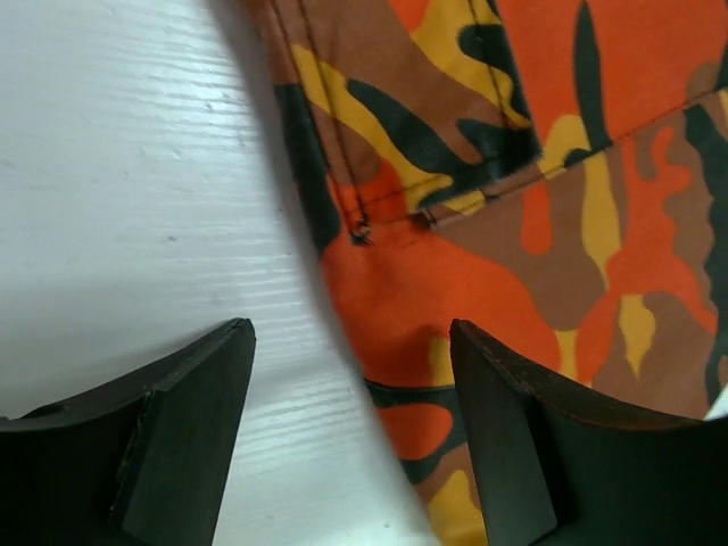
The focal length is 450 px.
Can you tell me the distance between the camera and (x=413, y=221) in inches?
5.70

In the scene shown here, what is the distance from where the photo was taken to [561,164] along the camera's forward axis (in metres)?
0.160

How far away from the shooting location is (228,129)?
0.469 feet

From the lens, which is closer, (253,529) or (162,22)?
(162,22)

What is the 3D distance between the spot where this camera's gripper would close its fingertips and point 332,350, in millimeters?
22

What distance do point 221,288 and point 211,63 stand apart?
0.072 metres

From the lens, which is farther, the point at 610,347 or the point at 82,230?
the point at 610,347

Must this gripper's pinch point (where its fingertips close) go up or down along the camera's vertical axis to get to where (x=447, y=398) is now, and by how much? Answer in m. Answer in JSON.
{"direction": "down", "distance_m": 0.026}

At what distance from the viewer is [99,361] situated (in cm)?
13.7

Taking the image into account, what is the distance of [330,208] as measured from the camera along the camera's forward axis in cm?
13.7

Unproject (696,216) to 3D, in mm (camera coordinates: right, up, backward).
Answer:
(146, 28, -195)

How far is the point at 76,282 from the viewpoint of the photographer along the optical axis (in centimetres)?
13.2

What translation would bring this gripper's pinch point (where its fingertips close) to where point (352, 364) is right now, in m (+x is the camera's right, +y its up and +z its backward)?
(0.000, -0.017, -0.022)

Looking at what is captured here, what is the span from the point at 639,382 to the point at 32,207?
9.58 inches

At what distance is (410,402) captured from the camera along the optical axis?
0.156 m

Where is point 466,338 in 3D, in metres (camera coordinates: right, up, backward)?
(0.027, -0.016, -0.123)

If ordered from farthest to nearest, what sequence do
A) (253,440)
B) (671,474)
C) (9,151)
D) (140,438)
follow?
(253,440), (9,151), (140,438), (671,474)

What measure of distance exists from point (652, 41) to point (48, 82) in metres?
0.205

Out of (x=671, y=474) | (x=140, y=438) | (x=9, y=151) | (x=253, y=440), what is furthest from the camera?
(x=253, y=440)

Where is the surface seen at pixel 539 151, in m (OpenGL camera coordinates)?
(0.053, 0.039, -0.136)

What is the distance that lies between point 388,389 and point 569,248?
8.9 centimetres

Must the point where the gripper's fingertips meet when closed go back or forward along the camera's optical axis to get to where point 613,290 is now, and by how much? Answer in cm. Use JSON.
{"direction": "forward", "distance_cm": 3.7}

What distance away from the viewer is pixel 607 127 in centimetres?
16.6

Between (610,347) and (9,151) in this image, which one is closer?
(9,151)

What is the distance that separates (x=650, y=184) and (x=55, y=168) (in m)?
0.213

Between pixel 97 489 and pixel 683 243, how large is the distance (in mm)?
228

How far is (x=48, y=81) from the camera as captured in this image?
0.403ft
